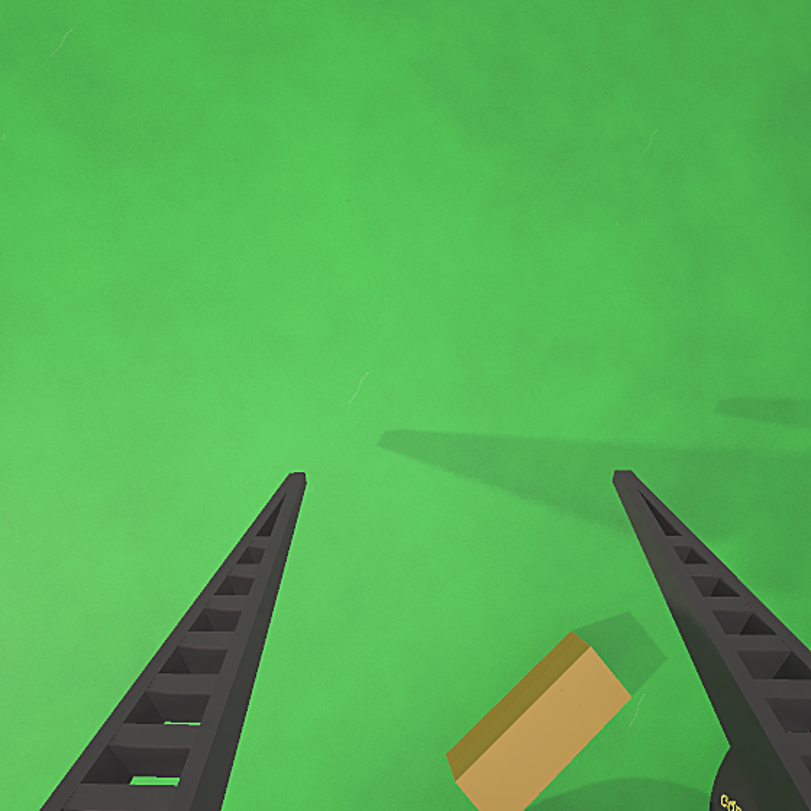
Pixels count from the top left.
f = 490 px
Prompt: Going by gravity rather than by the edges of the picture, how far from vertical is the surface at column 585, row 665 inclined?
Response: ~89°.

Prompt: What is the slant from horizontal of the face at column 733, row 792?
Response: ~88°.

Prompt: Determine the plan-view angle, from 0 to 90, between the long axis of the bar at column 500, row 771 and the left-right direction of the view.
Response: ~39°.

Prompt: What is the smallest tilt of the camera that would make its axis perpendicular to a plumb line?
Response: ~80°.

